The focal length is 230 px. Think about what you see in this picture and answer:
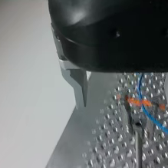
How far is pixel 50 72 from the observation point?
1.591ft

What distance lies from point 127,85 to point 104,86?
0.042 metres

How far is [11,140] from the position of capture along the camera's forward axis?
1.295 ft

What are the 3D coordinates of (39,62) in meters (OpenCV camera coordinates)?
(-0.094, -0.046, 0.513)

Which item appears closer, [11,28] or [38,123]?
[38,123]

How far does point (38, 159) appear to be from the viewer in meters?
0.361

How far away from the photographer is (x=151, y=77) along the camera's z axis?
1.362ft

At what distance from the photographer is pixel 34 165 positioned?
356 mm

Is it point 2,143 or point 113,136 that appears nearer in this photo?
point 113,136

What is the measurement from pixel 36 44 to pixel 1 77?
0.374 feet

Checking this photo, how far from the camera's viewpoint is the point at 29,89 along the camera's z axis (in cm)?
46.4

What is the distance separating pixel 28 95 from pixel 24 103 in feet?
0.059

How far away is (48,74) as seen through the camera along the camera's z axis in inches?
18.99

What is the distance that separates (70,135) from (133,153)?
0.104 m

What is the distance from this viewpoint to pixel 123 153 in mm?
329

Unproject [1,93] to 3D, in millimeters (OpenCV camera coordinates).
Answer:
(-157, 19, 470)

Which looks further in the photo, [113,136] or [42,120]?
[42,120]
